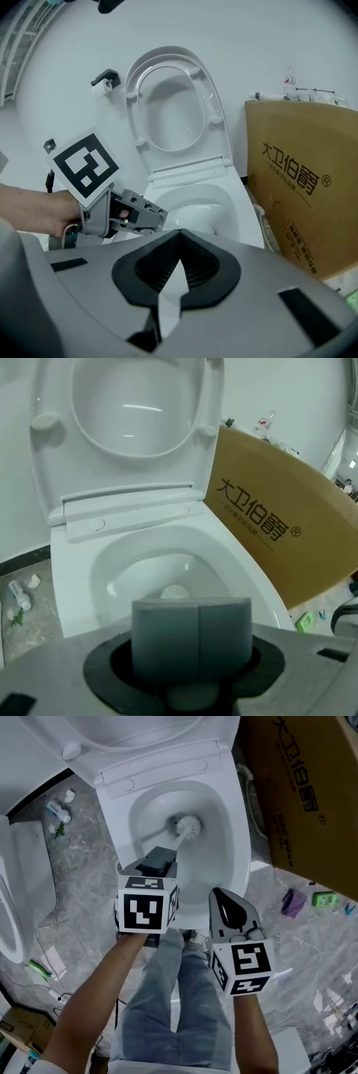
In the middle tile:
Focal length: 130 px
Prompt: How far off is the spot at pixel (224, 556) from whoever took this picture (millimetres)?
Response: approx. 281 millimetres

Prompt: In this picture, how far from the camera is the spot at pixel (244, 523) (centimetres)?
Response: approx. 51.7 centimetres

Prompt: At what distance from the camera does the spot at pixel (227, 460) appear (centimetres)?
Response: approx. 51.3 centimetres

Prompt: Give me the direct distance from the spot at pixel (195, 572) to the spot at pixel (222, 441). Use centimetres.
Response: approx. 55.9 centimetres

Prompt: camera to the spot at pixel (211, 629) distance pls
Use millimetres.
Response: approx. 58 millimetres

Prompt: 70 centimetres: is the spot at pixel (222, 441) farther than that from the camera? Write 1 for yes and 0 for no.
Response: 0

